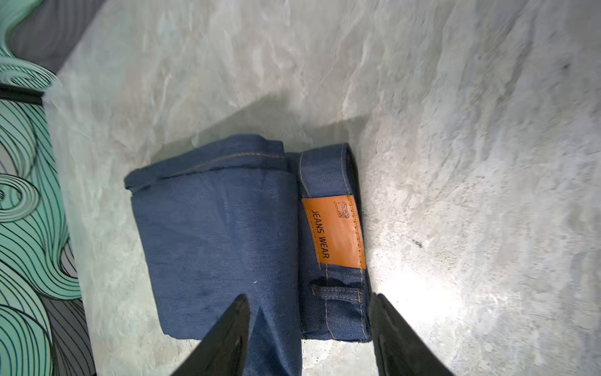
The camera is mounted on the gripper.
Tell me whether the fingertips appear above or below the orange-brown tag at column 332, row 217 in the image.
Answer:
The fingertips appear below the orange-brown tag at column 332, row 217 in the image.
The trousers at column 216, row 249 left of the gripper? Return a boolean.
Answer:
True
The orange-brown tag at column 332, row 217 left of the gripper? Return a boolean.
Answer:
False
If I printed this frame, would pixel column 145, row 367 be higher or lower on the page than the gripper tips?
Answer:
Pixel column 145, row 367 is lower in the frame.
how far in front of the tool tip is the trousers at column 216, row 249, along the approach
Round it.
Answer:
Roughly 13 cm ahead of the tips.
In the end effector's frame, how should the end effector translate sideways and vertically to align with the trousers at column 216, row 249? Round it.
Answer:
Move the gripper 10 cm left and 8 cm down.
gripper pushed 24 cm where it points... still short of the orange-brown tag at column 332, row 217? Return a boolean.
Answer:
False
